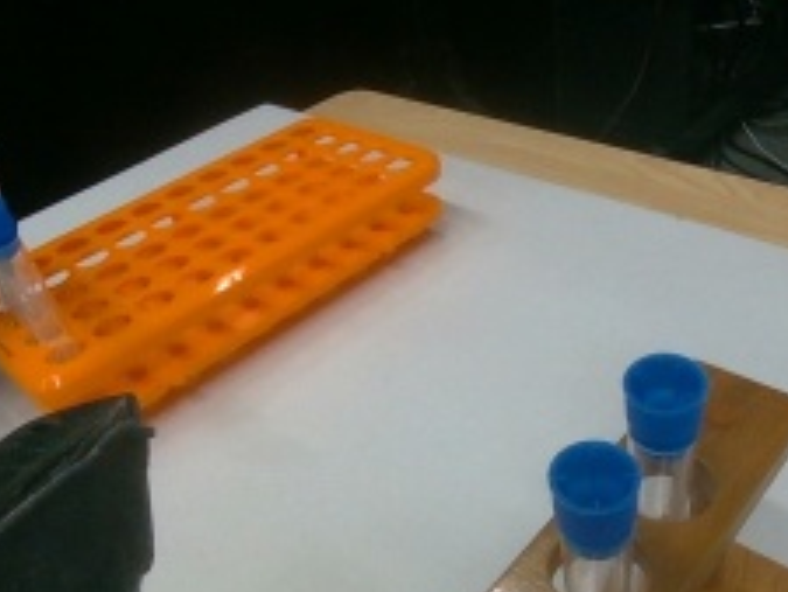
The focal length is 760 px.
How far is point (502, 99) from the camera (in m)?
1.621
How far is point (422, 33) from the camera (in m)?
1.628
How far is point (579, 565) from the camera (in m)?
0.147
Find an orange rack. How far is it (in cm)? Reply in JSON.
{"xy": [197, 267], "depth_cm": 36.9}
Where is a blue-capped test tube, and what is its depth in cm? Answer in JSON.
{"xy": [593, 467], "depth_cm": 14.0}
